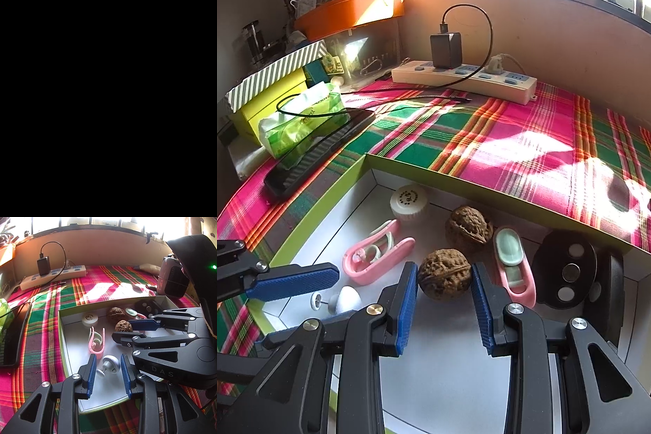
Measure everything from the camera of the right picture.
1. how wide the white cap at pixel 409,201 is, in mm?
26 millimetres
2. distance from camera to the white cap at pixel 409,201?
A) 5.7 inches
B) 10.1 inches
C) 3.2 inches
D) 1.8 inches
A
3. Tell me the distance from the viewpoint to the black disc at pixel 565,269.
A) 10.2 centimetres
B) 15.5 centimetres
A
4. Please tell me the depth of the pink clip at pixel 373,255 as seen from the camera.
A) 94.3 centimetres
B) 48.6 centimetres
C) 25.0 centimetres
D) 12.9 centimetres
D
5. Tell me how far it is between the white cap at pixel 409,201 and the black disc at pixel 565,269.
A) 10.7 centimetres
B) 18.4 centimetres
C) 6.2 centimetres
A
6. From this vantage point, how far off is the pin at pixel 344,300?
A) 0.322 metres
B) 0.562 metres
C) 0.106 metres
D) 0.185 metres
C
